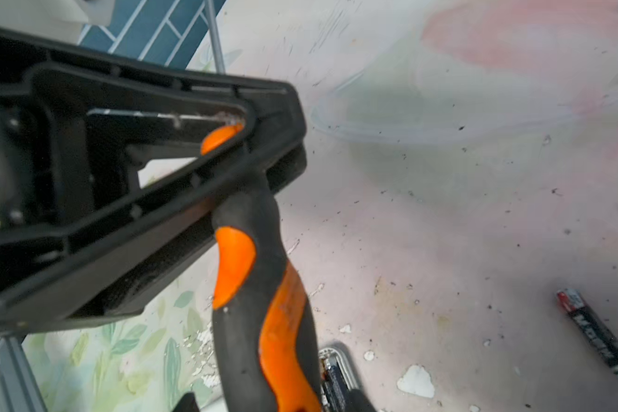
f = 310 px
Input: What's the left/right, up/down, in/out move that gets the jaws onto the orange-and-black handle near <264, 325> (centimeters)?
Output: 0.0 centimeters right; 3.7 centimeters up; 0.7 centimeters back
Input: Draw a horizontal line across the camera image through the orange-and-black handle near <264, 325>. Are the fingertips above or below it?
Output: below
